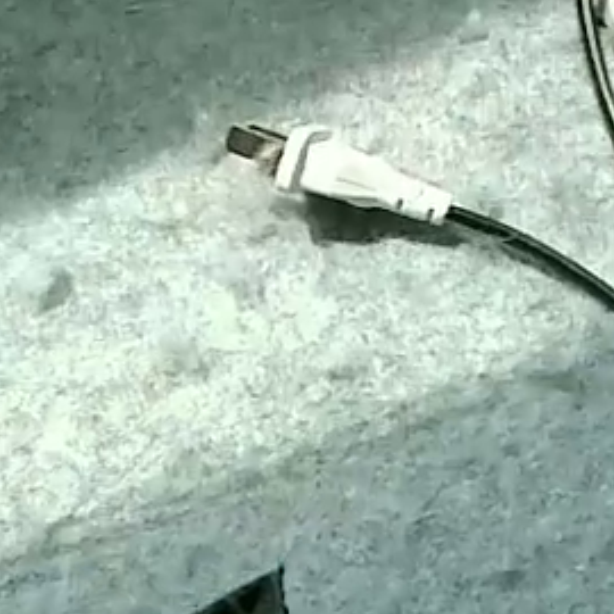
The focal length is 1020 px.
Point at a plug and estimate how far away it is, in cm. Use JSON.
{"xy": [310, 164], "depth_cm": 23.9}
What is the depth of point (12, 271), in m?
0.26
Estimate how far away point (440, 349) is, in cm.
23.1
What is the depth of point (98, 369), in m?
0.24
